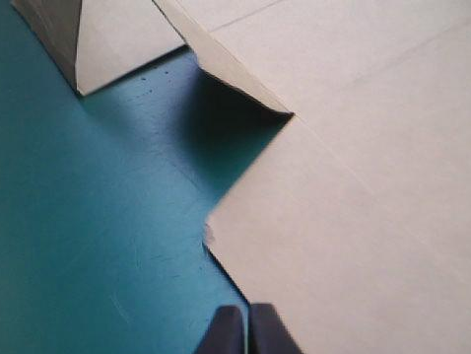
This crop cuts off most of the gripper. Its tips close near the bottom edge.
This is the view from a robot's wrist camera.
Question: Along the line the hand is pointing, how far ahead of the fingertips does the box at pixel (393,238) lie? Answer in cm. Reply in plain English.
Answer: Along the gripper's pointing direction, the box at pixel (393,238) lies ahead of the fingertips by 14.9 centimetres.

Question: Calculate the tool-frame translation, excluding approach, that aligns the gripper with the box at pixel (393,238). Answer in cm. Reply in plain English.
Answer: Aligning the claw with the box at pixel (393,238) in the gripper frame takes 8.5 centimetres right and 3.8 centimetres down.

